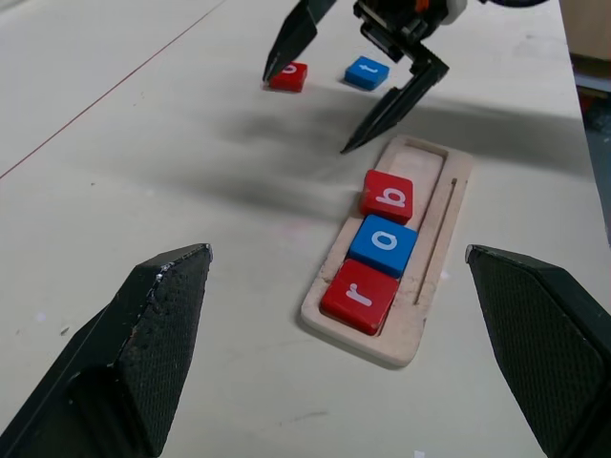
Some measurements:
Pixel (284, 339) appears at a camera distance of 0.19 meters.
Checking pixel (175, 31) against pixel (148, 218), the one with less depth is pixel (148, 218).
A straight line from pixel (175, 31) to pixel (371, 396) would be 0.41 meters long.
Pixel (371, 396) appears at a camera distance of 0.17 meters.
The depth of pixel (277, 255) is 0.22 meters.
